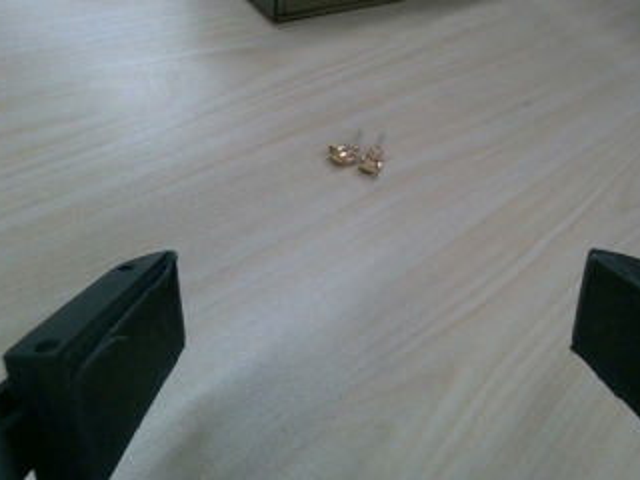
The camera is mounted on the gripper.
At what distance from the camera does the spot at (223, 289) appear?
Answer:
15.0 centimeters
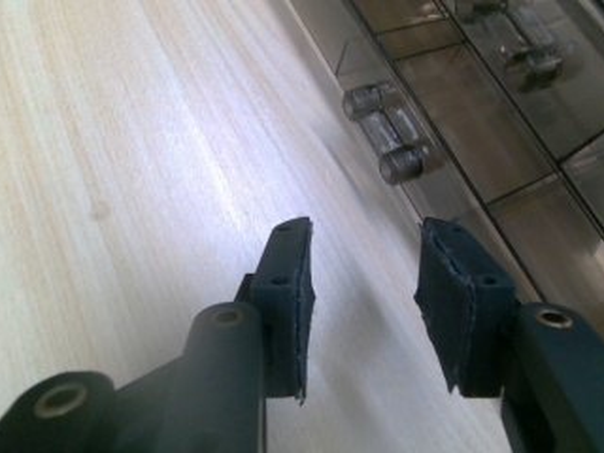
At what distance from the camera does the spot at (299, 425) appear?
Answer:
11.3 centimeters
